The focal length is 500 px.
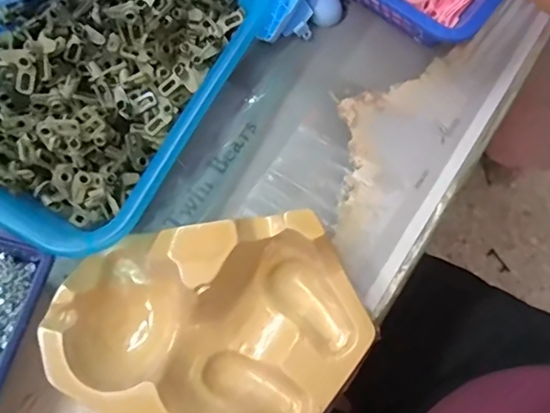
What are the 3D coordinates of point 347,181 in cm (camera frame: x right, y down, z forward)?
(5.6, -1.9, 38.5)

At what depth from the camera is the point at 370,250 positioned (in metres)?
0.371

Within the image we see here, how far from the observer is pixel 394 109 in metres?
0.397

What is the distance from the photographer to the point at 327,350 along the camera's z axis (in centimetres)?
33.0

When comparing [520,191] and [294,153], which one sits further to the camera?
[520,191]

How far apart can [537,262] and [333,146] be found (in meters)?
0.845

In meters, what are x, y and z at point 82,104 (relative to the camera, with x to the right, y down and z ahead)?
(-0.134, -0.072, 0.353)

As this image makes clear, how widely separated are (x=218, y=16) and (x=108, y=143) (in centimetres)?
12.3

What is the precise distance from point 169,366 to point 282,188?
14.8 cm

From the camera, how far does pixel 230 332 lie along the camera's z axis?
339 mm

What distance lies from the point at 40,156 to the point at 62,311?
10.7cm

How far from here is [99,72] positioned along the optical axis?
357 mm

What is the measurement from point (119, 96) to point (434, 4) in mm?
254

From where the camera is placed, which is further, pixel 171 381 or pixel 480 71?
pixel 480 71

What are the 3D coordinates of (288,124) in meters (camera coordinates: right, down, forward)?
(0.011, -0.065, 0.396)

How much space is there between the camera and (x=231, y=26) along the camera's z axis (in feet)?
1.202

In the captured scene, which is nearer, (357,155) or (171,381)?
(171,381)

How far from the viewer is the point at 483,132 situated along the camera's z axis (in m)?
0.394

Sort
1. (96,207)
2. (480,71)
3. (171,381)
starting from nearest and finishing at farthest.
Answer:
(171,381) < (96,207) < (480,71)

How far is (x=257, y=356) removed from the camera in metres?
0.332

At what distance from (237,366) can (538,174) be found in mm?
957

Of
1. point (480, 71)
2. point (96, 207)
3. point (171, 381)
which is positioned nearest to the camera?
point (171, 381)

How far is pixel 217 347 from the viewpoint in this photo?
1.099 feet
